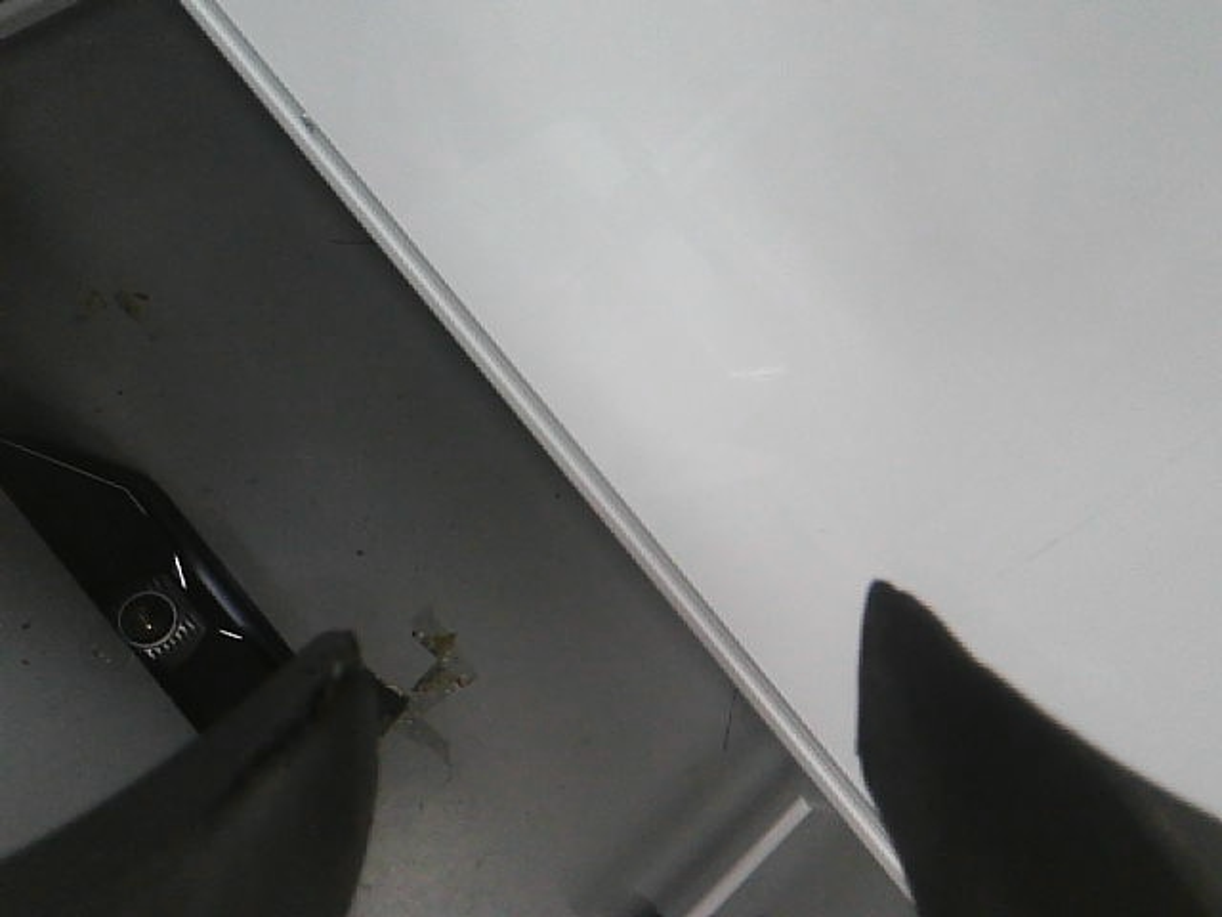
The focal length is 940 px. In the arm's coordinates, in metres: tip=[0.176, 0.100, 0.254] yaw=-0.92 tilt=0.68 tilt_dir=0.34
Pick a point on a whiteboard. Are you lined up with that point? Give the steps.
Whiteboard: at (842, 287)
Where the gripper would land if lowered straight down: (408, 717)
Error right in the image ≈ 0.129 m
Error up in the image ≈ 0.147 m
Image right, in the arm's axes = (cos(yaw), sin(yaw)) = (cos(-0.92), sin(-0.92)) = (0.606, -0.796)
Image up, in the arm's axes = (-sin(yaw), cos(yaw)) = (0.796, 0.606)
Move = error right × image right + error up × image up = 0.129 × (0.606, -0.796) + 0.147 × (0.796, 0.606) = (0.195, -0.014) m
Target = tip + move = (0.176, 0.100) + (0.195, -0.014) = (0.371, 0.086) m
Distance to move = √(0.195² + (-0.014)²) = 0.196 m
Lined up (within 0.02 m)? 0.196 ≥ 0.02, so no
